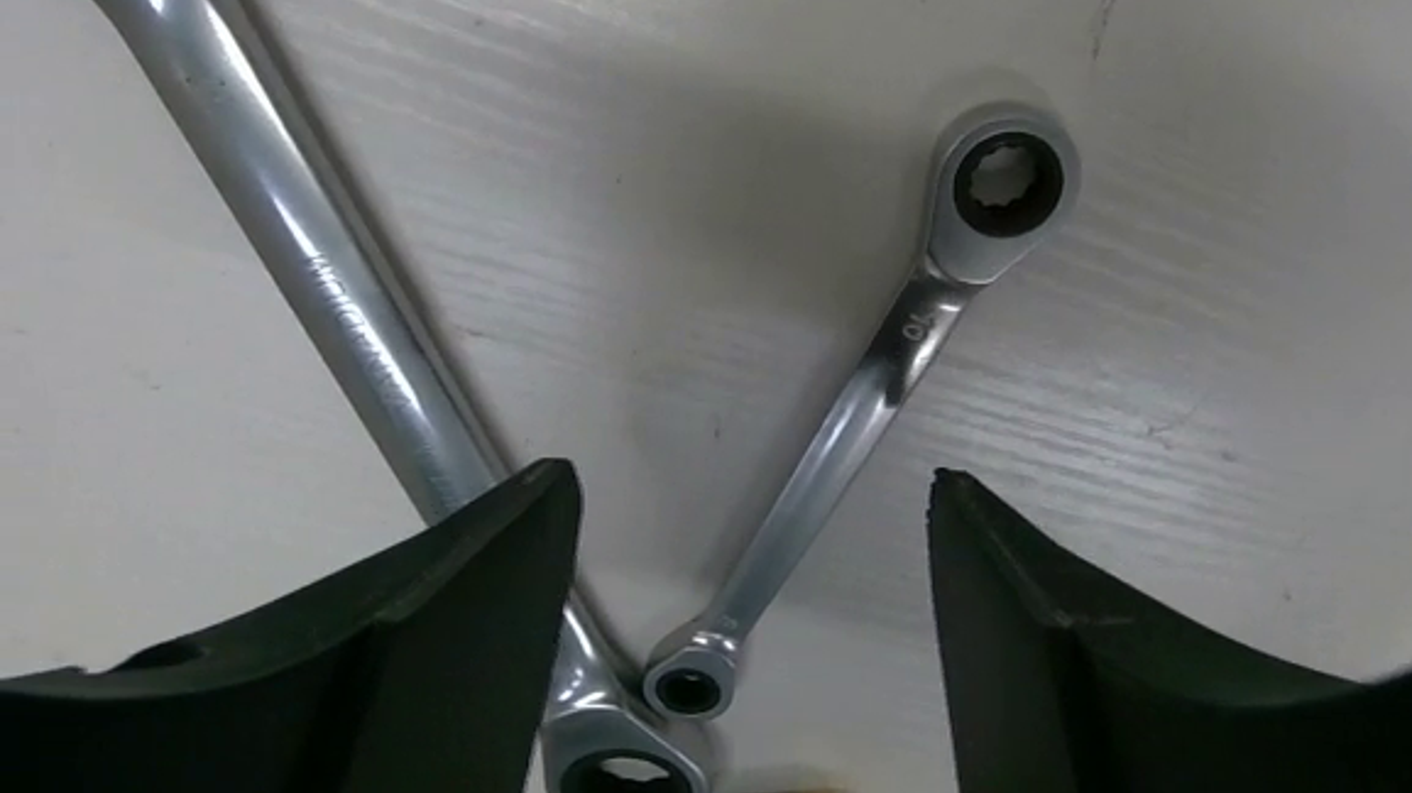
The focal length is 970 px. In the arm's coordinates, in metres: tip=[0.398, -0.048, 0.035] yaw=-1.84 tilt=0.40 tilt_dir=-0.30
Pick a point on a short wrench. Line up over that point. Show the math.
Short wrench: at (869, 424)
Where the gripper would land: (747, 416)
Offset right in the picture: about 0.021 m
Offset up in the picture: about 0.000 m
Picture right, in the arm's axes = (cos(yaw), sin(yaw)) = (cos(-1.84), sin(-1.84)) = (-0.266, -0.964)
Picture up, in the arm's axes = (-sin(yaw), cos(yaw)) = (0.964, -0.266)
Move = offset right * picture right + offset up * picture up = 0.021 * (-0.266, -0.964) + 0.000 * (0.964, -0.266) = (-0.006, -0.020) m
Target = tip + move = (0.398, -0.048) + (-0.006, -0.020) = (0.392, -0.068) m
Distance to move = sqrt((-0.006)^2 + (-0.020)^2) = 0.021 m
Lined up before the move (within 0.02 m)? 0.021 >= 0.02, so no
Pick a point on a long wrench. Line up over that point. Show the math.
Long wrench: at (321, 307)
Where the gripper would land: (747, 416)
Offset right in the picture: about -0.069 m
Offset up in the picture: about 0.022 m
Picture right, in the arm's axes = (cos(yaw), sin(yaw)) = (cos(-1.84), sin(-1.84)) = (-0.266, -0.964)
Picture up, in the arm's axes = (-sin(yaw), cos(yaw)) = (0.964, -0.266)
Move = offset right * picture right + offset up * picture up = -0.069 * (-0.266, -0.964) + 0.022 * (0.964, -0.266) = (0.040, 0.061) m
Target = tip + move = (0.398, -0.048) + (0.040, 0.061) = (0.438, 0.013) m
Distance to move = sqrt(0.040^2 + 0.061^2) = 0.073 m
Lined up before the move (within 0.02 m)? 0.073 >= 0.02, so no
